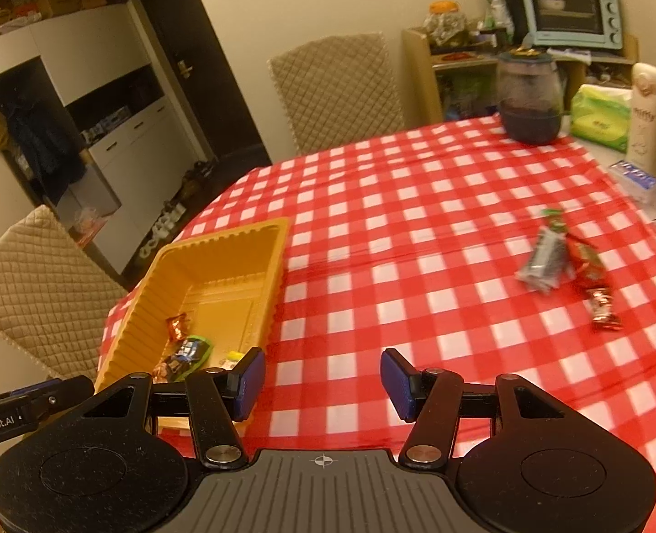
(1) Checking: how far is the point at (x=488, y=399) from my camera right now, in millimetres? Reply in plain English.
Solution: The distance between the lens and the point at (x=488, y=399) is 81 mm.
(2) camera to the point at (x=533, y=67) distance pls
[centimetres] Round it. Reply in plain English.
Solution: The z-distance from the camera to the point at (x=533, y=67) is 43 cm.
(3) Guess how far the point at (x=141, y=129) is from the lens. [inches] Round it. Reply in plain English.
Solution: From where the picture was taken, the point at (x=141, y=129) is about 92 in away.
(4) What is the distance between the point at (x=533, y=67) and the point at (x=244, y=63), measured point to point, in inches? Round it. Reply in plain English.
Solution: The real-world distance between the point at (x=533, y=67) and the point at (x=244, y=63) is approximately 49 in.
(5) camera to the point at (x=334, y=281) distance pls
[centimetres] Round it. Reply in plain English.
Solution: The point at (x=334, y=281) lies at roughly 42 cm from the camera.
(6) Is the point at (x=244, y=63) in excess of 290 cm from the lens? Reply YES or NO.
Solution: NO
